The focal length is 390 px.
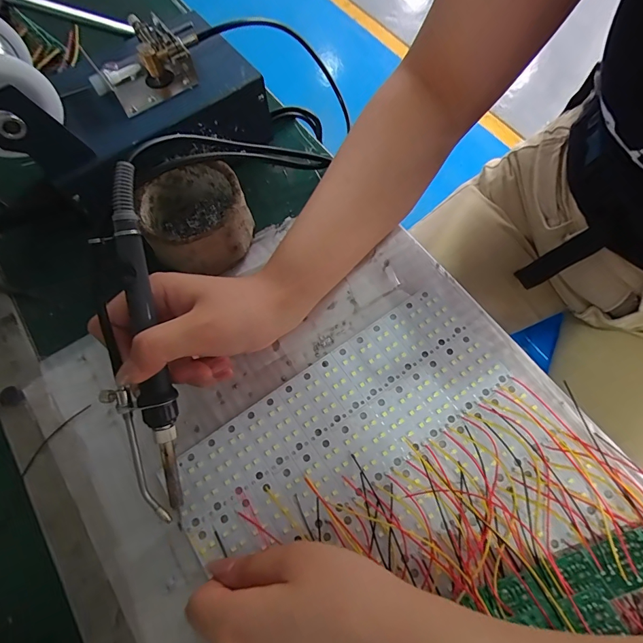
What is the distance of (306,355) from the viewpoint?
0.955ft

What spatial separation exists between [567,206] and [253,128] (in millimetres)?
324

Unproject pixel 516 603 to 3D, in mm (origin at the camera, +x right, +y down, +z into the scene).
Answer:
(109, 158, 217)

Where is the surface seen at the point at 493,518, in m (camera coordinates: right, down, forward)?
(0.109, 0.124, 0.245)

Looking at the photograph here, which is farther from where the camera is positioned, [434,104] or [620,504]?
[434,104]

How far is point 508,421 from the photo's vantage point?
267mm

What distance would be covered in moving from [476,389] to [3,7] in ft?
1.402

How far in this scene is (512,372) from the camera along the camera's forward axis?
0.280 meters

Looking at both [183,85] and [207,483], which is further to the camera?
[183,85]

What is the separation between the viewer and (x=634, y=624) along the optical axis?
0.719 feet

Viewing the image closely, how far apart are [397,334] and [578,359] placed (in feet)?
1.066

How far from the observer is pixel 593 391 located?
453 mm

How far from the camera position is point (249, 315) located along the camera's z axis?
235 mm

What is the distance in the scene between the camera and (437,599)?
17.7 centimetres

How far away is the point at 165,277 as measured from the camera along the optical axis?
0.781 feet

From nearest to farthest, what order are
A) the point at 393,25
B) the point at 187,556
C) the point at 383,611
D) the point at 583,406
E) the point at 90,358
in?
1. the point at 383,611
2. the point at 187,556
3. the point at 90,358
4. the point at 583,406
5. the point at 393,25

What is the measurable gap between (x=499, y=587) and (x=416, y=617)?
0.272 ft

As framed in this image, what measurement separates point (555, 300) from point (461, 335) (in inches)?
11.28

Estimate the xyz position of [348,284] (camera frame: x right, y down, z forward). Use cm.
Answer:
(2.1, -3.0, 31.0)

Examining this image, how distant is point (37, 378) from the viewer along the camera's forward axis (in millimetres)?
289

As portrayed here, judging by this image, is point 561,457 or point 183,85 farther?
point 183,85

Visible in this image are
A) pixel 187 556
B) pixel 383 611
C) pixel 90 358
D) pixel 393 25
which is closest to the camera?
pixel 383 611
